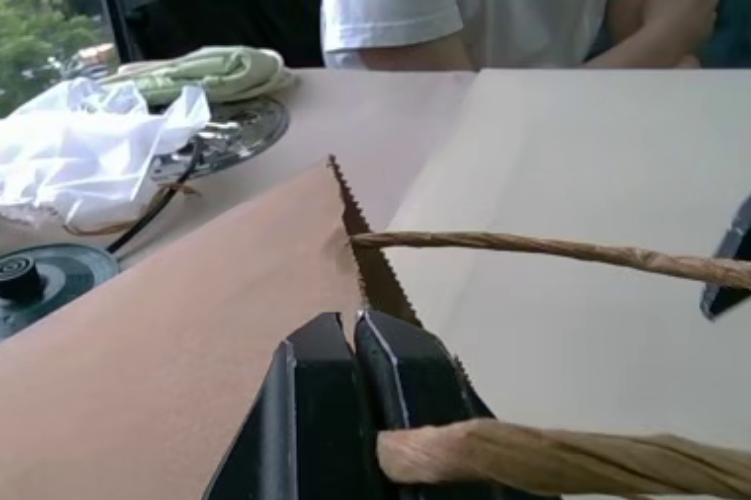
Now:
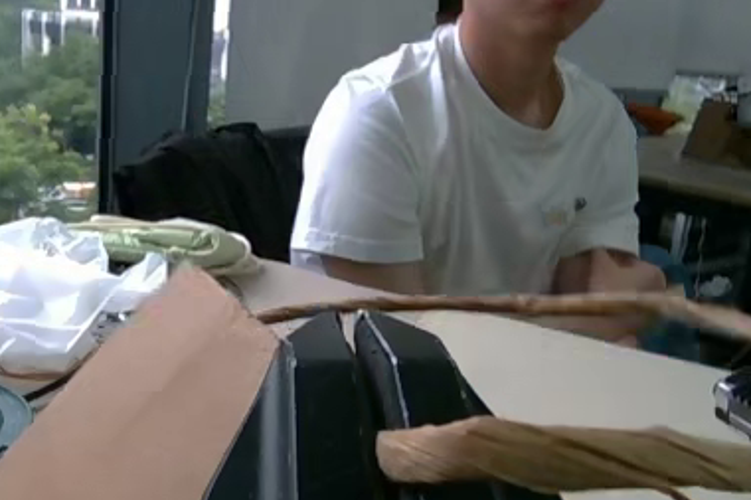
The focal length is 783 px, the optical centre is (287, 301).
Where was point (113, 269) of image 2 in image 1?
[154, 112]
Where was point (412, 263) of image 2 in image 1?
[452, 35]
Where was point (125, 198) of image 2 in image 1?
[145, 42]
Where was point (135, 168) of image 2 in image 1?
[147, 8]
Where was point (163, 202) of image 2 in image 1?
[183, 36]
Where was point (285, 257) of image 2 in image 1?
[320, 62]
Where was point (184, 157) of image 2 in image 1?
out of view
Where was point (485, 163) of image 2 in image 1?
out of view
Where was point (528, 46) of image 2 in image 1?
out of view
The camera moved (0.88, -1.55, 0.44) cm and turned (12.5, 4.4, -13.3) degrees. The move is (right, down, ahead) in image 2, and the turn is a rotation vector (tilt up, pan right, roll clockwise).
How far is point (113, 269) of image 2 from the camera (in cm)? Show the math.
Match in image 1: (154, 112)
Lens distortion: small
Corrected for the turn = (154, 112) rotated by (-12.5, -4.4, 13.3) degrees = (124, 252)
Disparity in y = 252 - 269 = -17 px
Pixels from centre = 252 - 301 = -49 px
Depth = (focal length · move down - pixels from centre · move ahead) / disparity = (783 · (-1.55) - (-49) · 0.44) / (-17) = (-1213.65 - (-21.56)) / (-17) = -1192.09 / (-17) = 70.1 cm
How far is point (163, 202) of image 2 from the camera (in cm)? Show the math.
Match in image 1: (183, 36)
Lens distortion: small
Corrected for the turn = (183, 36) rotated by (-12.5, -4.4, 13.3) degrees = (171, 190)
Disparity in y = 190 - 202 = -12 px
Pixels from centre = 190 - 301 = -111 px
Depth = (focal length · move down - pixels from centre · move ahead) / disparity = (783 · (-1.55) - (-111) · 0.44) / (-12) = (-1213.65 - (-48.84)) / (-12) = -1164.81 / (-12) = 97.1 cm
